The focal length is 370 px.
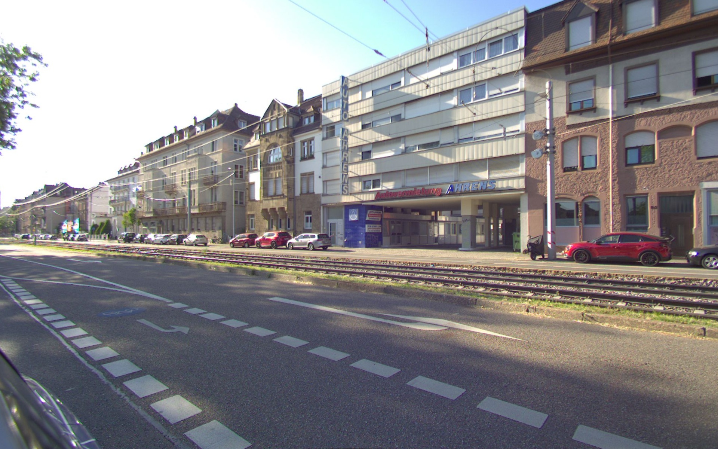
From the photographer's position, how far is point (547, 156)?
934 inches

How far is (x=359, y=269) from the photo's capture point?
15706 mm

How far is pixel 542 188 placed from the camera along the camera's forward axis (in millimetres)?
23941

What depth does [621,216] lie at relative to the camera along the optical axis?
21145mm

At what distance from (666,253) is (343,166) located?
2399 cm

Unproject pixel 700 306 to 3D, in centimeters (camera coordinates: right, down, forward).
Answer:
(698, 163, 751)

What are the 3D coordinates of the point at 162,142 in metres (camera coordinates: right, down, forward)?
(-34.85, -14.39, 68.24)

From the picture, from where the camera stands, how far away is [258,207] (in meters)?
45.4

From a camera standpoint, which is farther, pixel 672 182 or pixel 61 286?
pixel 672 182

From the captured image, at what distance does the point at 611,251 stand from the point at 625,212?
5031 millimetres

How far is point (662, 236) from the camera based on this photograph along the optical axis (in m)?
17.0

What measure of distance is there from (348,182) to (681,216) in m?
23.9

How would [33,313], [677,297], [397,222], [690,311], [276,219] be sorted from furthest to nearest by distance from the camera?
[276,219], [397,222], [677,297], [690,311], [33,313]

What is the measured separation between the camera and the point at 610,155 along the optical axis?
21469 millimetres

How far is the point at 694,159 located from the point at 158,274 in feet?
83.0

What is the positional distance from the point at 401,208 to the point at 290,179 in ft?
41.0

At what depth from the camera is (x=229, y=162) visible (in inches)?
2061

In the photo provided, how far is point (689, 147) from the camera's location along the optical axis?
63.1 ft

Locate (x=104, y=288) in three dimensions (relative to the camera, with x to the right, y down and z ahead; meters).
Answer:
(-6.29, 1.60, 9.44)

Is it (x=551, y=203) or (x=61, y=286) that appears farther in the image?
(x=551, y=203)

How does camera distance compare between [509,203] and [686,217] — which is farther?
[509,203]

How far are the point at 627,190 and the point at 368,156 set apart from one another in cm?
2045

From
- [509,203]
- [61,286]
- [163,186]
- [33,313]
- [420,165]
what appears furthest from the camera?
[163,186]
